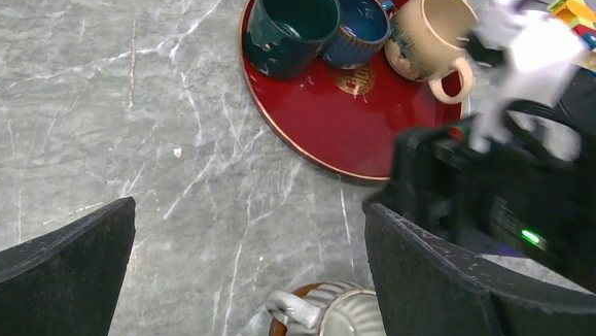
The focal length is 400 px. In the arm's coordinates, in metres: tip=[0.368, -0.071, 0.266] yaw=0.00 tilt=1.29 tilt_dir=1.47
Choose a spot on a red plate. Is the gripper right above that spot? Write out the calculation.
Red plate: pixel (341, 119)
Spot straight below the gripper: (173, 280)
Error right in the picture ≈ 0.176 m
Error up in the picture ≈ 0.190 m
Picture right, in the arm's axes = (cos(yaw), sin(yaw)) = (cos(0.00), sin(0.00)) = (1.000, 0.000)
Picture up, in the arm's axes = (-sin(yaw), cos(yaw)) = (0.000, 1.000)
Move = error right × picture right + error up × picture up = 0.176 × (1.000, 0.000) + 0.190 × (0.000, 1.000) = (0.176, 0.190) m
Goal = tip + move = (0.368, -0.071) + (0.176, 0.190) = (0.544, 0.119) m
Distance to move = √(0.176² + 0.190²) = 0.259 m
Lined up (within 0.02 m)? 0.259 ≥ 0.02, so no
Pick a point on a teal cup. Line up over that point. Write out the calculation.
Teal cup: pixel (294, 12)
Spot straight below the gripper: (173, 280)
Error right in the picture ≈ 0.101 m
Error up in the picture ≈ 0.289 m
Picture right, in the arm's axes = (cos(yaw), sin(yaw)) = (cos(0.00), sin(0.00)) = (1.000, 0.000)
Picture up, in the arm's axes = (-sin(yaw), cos(yaw)) = (0.000, 1.000)
Move = error right × picture right + error up × picture up = 0.101 × (1.000, 0.000) + 0.289 × (0.000, 1.000) = (0.101, 0.289) m
Goal = tip + move = (0.368, -0.071) + (0.101, 0.289) = (0.469, 0.218) m
Distance to move = √(0.101² + 0.289²) = 0.306 m
Lined up already (within 0.02 m)? 0.306 ≥ 0.02, so no
